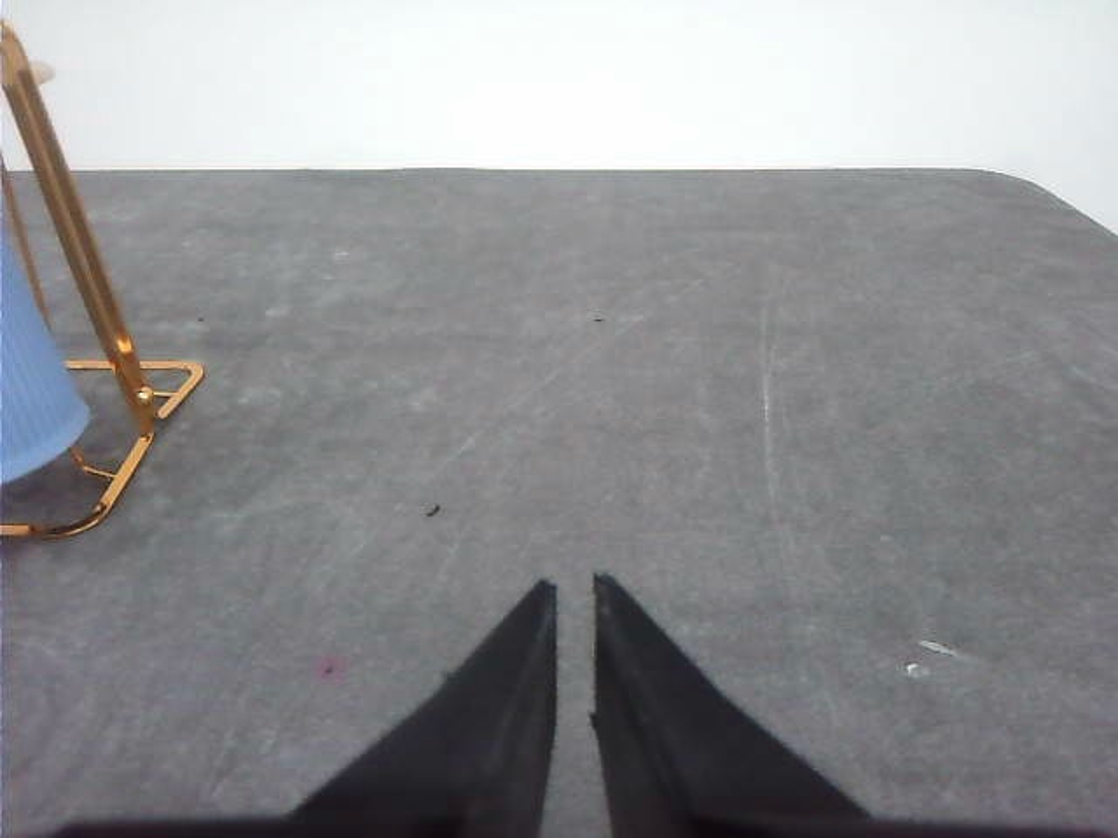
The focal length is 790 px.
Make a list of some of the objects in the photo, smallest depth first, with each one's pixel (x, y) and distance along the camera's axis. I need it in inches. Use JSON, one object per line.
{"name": "light blue lampshade", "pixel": [42, 412], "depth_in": 10.7}
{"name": "gold metal stand", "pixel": [145, 405], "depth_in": 13.6}

